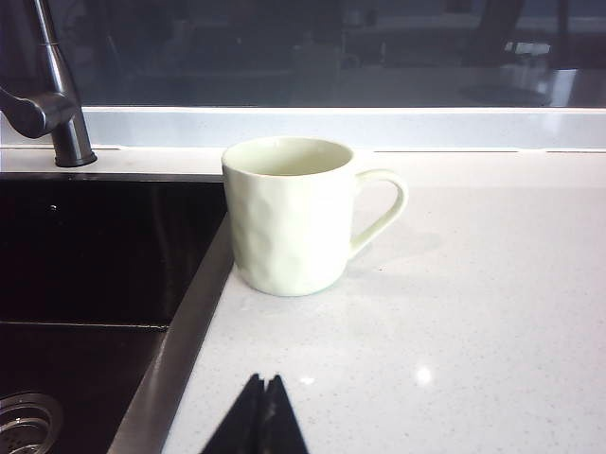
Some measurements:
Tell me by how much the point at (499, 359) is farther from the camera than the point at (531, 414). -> Around 33 millimetres, I think.
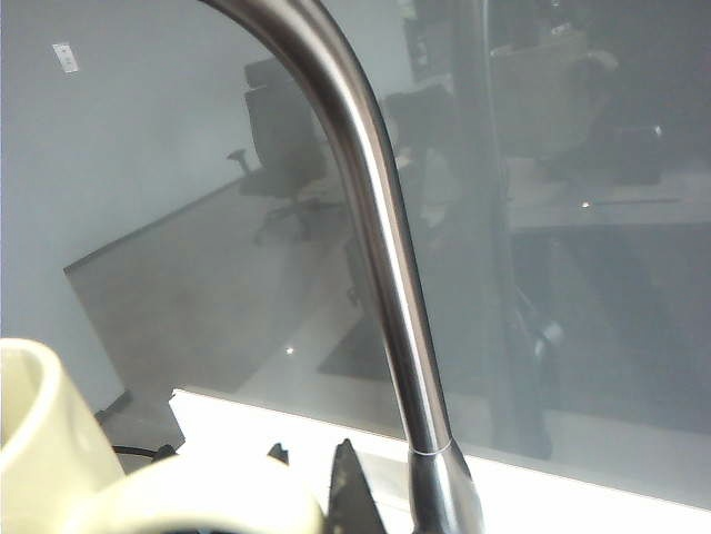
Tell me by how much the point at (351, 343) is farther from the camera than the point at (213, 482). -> Around 291 millimetres, I think.
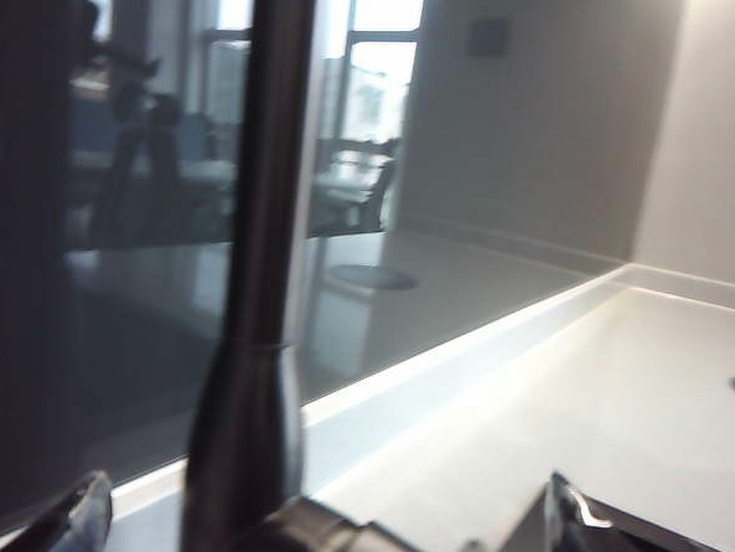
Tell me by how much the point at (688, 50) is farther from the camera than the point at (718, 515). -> Around 739 millimetres, I think.
